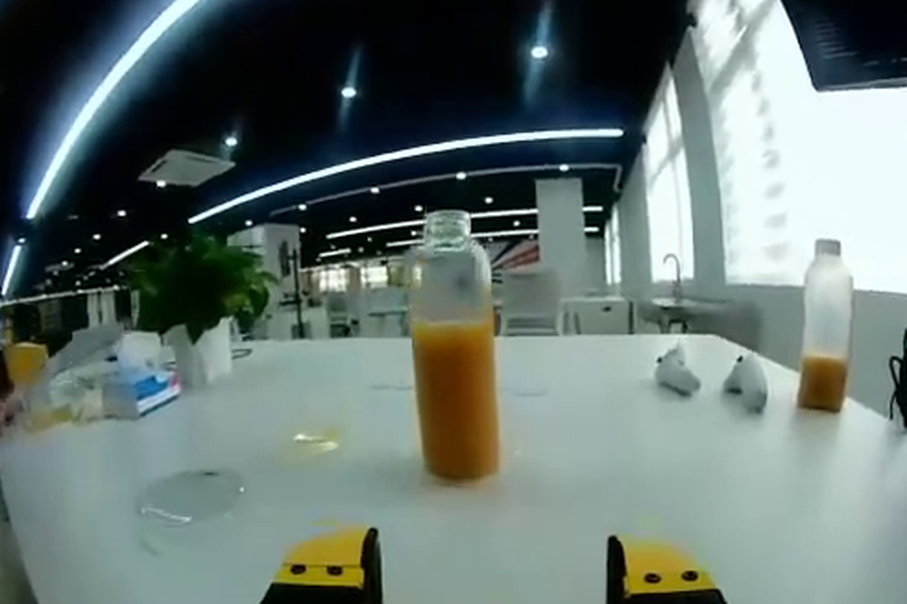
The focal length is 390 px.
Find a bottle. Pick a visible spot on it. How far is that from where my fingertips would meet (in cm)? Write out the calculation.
Where the fingertips would meet: pixel (536, 508), depth ≈ 12.8 cm
Bottle: pixel (451, 305), depth ≈ 28.1 cm
Forward = object depth - fingertip depth = 28.1 - 12.8 = 15.3 cm
Right of the fingertips ≈ -4.9 cm
Down from the fingertips ≈ -8.6 cm
Straight-line distance = sqrt(forward^2 + right^2 + down^2) = sqrt(15.3^2 + (-4.9)^2 + (-8.6)^2) = 18.2 cm
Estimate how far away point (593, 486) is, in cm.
28.6
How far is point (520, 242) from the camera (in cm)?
494.7
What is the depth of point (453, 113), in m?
3.58
